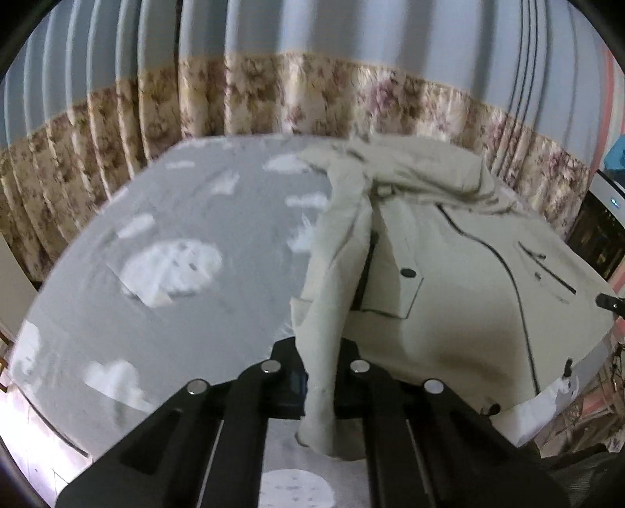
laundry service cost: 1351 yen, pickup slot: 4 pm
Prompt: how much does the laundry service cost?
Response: the laundry service costs 1351 yen.

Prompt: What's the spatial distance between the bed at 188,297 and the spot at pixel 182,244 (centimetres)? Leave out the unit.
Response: 7.9

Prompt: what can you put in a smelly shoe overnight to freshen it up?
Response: baking soda

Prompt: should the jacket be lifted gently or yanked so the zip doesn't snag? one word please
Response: gently

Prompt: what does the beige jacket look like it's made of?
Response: some kind of woven fabric

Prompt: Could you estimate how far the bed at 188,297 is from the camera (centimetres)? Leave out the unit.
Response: 19.2

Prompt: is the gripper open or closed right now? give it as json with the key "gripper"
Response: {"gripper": "closed"}

